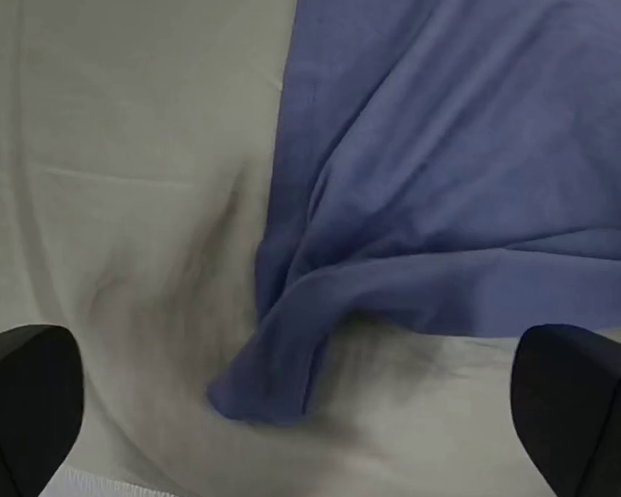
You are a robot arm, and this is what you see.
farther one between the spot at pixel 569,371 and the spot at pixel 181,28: the spot at pixel 181,28
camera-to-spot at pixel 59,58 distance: 21.8 centimetres
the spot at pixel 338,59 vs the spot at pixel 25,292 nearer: the spot at pixel 25,292
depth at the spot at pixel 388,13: 26.9 centimetres
